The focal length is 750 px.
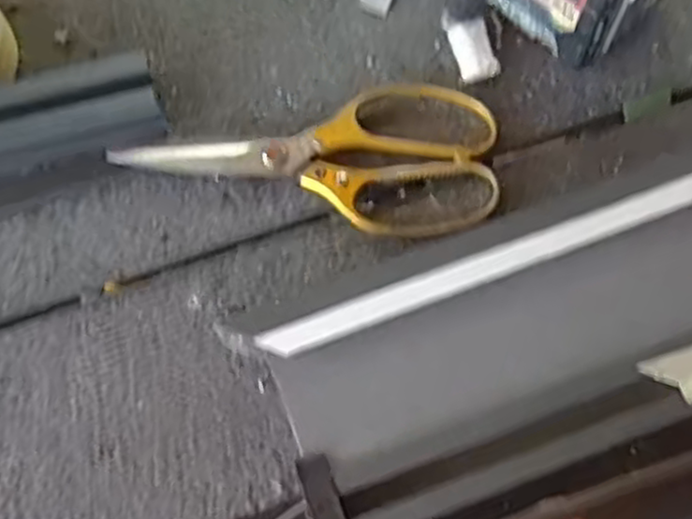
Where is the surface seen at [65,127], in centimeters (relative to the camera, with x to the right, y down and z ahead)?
(-14.7, -6.8, 40.7)

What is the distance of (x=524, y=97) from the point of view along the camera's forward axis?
0.419m

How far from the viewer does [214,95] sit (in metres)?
0.423

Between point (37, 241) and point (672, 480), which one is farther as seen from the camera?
point (37, 241)

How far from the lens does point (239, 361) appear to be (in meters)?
0.361

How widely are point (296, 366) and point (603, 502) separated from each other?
0.151m

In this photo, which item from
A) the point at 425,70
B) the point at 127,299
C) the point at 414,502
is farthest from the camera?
the point at 425,70

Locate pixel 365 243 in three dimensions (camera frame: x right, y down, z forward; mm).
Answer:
(10, -8, 385)

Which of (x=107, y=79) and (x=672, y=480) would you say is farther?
(x=107, y=79)

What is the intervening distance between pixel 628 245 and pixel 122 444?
260mm

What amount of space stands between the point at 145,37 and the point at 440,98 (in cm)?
17.2

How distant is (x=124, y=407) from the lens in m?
0.356

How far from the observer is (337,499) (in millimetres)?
310

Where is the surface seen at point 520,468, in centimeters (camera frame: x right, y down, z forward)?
(7.8, 9.3, 32.8)

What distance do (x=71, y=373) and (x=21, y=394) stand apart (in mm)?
25

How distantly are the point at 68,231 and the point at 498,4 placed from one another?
0.263 meters

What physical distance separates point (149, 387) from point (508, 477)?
6.82 inches

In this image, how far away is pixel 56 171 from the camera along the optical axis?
16.02 inches

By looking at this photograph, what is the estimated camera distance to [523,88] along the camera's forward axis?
0.421m

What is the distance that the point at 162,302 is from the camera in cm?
37.6

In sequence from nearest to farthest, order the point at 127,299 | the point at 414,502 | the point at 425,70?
the point at 414,502
the point at 127,299
the point at 425,70

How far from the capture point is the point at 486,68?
0.415 m
